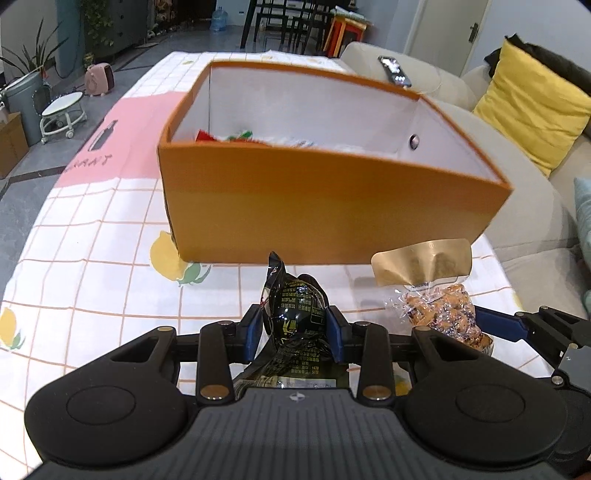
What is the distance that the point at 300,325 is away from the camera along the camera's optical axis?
12.9 cm

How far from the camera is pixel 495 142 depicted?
0.616 m

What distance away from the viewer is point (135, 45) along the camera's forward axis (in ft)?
7.450

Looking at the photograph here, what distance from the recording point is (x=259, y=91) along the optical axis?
0.299m

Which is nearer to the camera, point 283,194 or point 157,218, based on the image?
point 283,194

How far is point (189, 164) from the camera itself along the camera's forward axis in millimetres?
146

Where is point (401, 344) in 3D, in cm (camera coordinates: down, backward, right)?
(3.5, -8.9, 3.7)

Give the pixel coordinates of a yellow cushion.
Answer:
(532, 110)

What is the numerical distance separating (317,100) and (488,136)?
65.4 centimetres

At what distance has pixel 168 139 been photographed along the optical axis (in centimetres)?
14.7

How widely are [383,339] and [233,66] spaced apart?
0.320 metres

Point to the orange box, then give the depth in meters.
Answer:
(332, 206), 0.187 meters

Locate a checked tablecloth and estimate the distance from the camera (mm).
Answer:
(92,258), 201 mm

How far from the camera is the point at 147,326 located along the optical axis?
0.590 feet

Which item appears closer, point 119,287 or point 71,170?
point 119,287

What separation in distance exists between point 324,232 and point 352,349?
0.121 m

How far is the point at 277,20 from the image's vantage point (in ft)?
10.090

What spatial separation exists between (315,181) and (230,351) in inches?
4.49

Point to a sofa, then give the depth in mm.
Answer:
[517,158], 589 mm

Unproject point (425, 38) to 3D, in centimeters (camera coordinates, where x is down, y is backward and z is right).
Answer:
(-184.1, -172.2, 114.2)

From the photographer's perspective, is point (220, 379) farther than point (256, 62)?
No
